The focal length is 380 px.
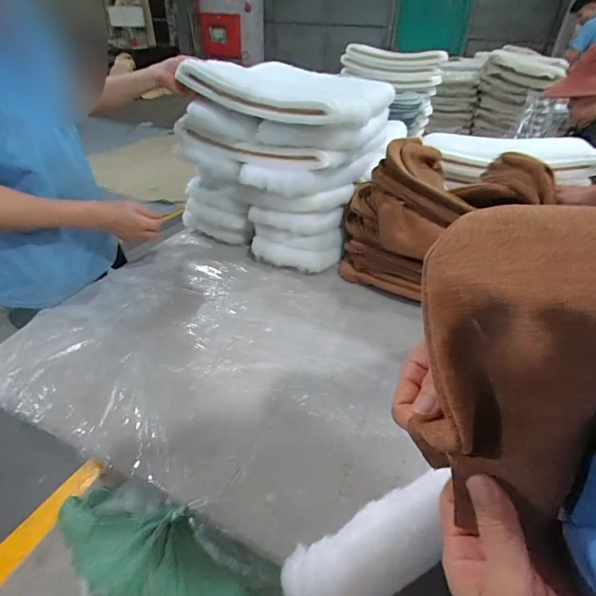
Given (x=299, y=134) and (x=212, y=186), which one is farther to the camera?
(x=212, y=186)

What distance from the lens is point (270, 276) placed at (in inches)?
39.52

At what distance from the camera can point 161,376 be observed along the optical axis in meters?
0.715

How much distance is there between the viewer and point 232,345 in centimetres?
78.1

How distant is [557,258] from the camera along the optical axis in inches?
9.40

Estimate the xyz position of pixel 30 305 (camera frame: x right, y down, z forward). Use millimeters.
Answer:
(-610, 17, 860)

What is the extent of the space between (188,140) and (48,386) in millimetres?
676

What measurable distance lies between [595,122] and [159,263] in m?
1.696

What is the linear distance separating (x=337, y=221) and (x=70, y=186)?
24.54 inches

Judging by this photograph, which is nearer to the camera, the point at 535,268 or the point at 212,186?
the point at 535,268

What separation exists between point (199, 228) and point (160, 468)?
0.758 meters

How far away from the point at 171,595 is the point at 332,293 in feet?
2.164

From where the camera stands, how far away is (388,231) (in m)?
0.879

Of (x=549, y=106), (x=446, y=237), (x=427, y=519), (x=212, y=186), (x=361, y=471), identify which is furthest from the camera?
(x=549, y=106)

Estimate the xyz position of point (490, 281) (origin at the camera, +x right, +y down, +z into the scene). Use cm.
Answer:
(12.2, -1.0, 24.0)

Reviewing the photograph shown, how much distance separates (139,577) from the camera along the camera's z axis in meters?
0.546

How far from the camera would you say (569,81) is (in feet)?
4.502

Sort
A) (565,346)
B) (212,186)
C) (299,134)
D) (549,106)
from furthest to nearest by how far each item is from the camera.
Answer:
(549,106)
(212,186)
(299,134)
(565,346)

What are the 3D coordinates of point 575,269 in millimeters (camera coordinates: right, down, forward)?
(173, -18, 235)

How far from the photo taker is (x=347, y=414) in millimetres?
655

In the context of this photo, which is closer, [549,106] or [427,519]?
[427,519]

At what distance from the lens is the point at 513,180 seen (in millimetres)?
739

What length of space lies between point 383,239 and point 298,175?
251mm
